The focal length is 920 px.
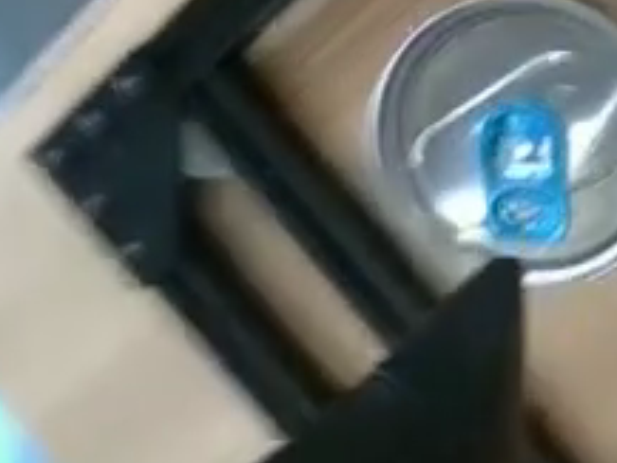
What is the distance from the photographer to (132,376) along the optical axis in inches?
14.70

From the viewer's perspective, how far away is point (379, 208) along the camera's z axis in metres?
0.31

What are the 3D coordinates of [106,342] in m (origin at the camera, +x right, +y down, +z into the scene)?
(-0.072, 0.040, 0.373)

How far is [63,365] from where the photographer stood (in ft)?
1.28

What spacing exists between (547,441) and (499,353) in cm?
25.2

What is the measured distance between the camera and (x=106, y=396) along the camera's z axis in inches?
15.13

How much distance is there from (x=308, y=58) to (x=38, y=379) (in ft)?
0.59

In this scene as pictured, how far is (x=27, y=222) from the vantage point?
36.7 cm

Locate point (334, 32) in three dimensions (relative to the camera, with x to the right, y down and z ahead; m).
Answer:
(0.009, -0.064, 0.298)

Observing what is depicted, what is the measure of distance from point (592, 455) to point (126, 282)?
17.6cm

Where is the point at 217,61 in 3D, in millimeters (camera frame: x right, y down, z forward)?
(-28, -55, 304)

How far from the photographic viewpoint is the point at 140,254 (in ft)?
1.10

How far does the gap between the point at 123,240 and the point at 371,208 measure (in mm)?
86

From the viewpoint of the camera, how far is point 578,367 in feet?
0.98

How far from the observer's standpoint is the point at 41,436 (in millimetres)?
410

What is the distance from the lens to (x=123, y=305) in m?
0.36

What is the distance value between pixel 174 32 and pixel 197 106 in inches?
0.97
